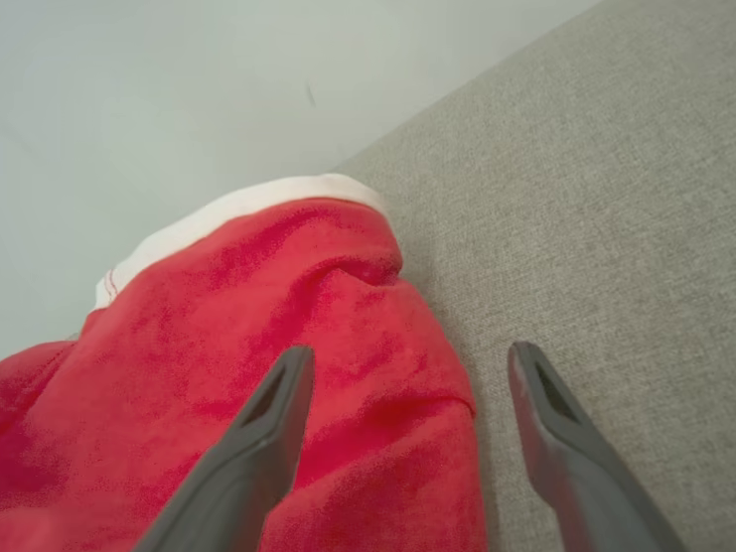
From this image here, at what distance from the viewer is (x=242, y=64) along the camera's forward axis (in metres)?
0.43

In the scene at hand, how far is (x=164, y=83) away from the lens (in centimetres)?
44.4

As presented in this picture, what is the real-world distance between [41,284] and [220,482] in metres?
0.71

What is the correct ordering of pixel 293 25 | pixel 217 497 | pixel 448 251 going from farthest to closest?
1. pixel 293 25
2. pixel 448 251
3. pixel 217 497

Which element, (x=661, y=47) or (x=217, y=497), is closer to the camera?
(x=217, y=497)

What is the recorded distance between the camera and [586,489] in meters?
0.07

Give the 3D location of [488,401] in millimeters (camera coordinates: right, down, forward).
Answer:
(29, 31, 113)

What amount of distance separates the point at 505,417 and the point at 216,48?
1.329ft

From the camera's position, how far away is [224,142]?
0.48 meters

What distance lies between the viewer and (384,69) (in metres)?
0.42

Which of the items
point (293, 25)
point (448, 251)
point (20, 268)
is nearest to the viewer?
point (448, 251)

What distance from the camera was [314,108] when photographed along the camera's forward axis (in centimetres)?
45.0

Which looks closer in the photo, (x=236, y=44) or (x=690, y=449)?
(x=690, y=449)

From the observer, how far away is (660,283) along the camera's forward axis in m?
0.10

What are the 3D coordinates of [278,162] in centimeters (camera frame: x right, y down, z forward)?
(-8.7, -11.0, 49.7)

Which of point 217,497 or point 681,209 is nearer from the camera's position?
point 217,497

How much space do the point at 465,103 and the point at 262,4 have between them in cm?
25.3

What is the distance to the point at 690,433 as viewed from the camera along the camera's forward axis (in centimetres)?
8.2

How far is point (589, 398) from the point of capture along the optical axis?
96 mm

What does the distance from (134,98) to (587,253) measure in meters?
0.45

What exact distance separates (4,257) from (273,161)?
38.2 centimetres

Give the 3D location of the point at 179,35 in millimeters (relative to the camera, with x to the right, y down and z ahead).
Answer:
(-148, -189, 411)

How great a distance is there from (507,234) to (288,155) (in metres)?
0.38
